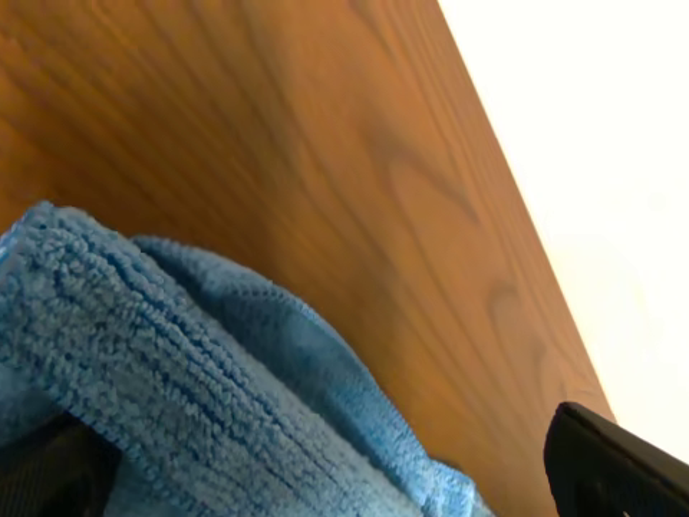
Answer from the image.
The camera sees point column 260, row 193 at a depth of 14.3 cm.
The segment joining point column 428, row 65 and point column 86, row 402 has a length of 21.5 cm.
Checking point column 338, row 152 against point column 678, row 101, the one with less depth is point column 338, row 152.
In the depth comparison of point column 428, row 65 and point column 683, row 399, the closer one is point column 428, row 65.
